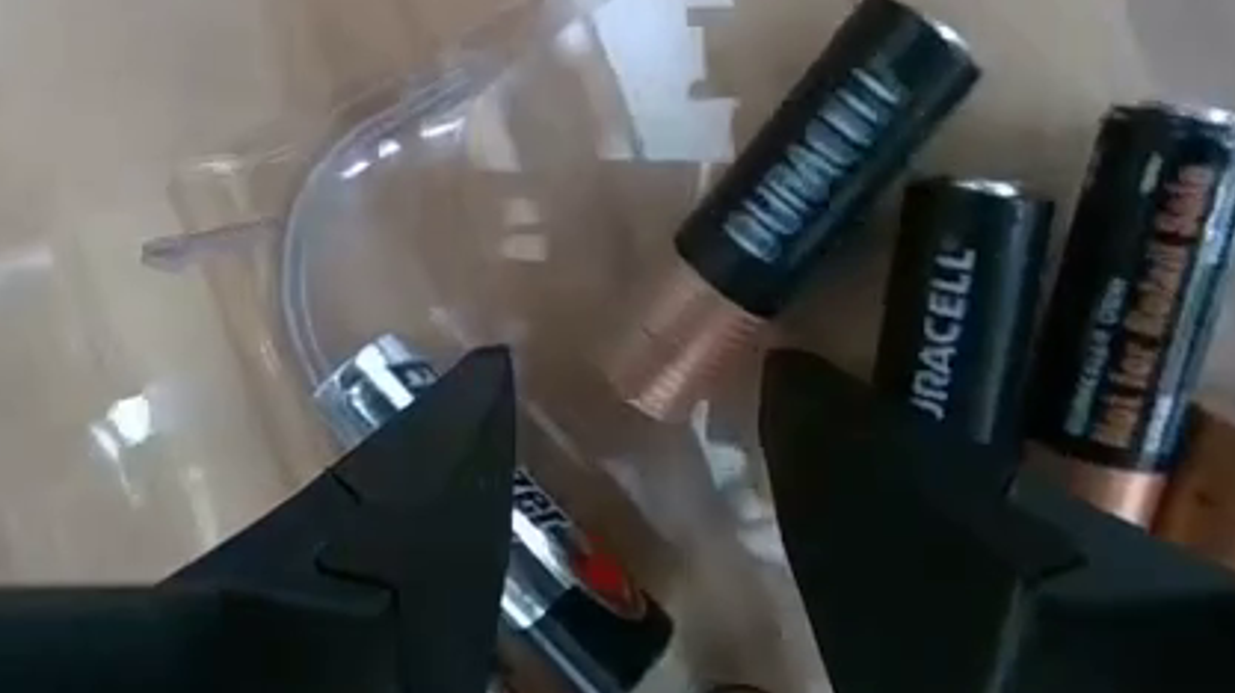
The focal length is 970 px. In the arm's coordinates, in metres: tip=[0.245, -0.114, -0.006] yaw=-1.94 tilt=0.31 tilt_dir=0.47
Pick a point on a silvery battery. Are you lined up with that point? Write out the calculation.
Silvery battery: pixel (543, 549)
Where the gripper would land: (659, 386)
Error right in the picture ≈ -0.013 m
Error up in the picture ≈ -0.020 m
Picture right, in the arm's axes = (cos(yaw), sin(yaw)) = (cos(-1.94), sin(-1.94)) = (-0.361, -0.933)
Picture up, in the arm's axes = (-sin(yaw), cos(yaw)) = (0.933, -0.361)
Move = error right × picture right + error up × picture up = -0.013 × (-0.361, -0.933) + (-0.020) × (0.933, -0.361) = (-0.014, 0.019) m
Target = tip + move = (0.245, -0.114) + (-0.014, 0.019) = (0.231, -0.095) m
Distance to move = √((-0.014)² + 0.019²) = 0.024 m
Lined up (within 0.02 m)? 0.024 ≥ 0.02, so no
